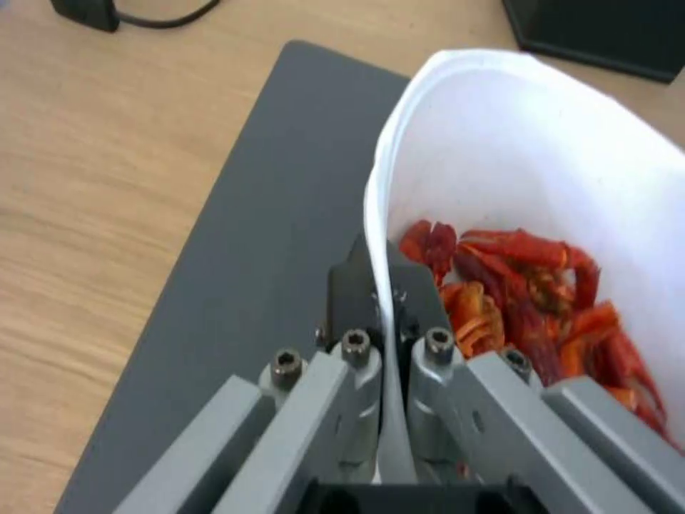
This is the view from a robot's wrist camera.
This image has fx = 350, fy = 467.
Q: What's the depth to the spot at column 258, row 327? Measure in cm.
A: approx. 20.8 cm
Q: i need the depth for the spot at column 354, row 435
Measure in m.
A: approx. 0.096 m
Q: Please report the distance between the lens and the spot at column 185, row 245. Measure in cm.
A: approx. 22.7 cm
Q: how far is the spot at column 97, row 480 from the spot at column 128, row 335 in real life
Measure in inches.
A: approx. 2.3 in
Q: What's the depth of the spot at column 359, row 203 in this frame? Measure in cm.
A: approx. 26.4 cm
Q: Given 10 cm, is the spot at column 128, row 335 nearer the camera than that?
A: no
